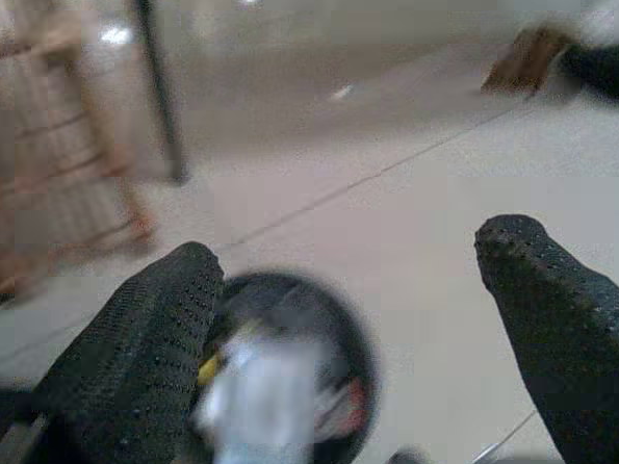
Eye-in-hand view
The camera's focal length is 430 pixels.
Give me the range from the camera to the surface at [244, 124]. Answer: 92.1 centimetres
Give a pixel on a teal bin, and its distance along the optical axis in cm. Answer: teal bin not visible
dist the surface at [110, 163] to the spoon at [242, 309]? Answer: can't see any spoon
Estimate how far from the lens the bin at [351, 336] is. Answer: 53.4 centimetres
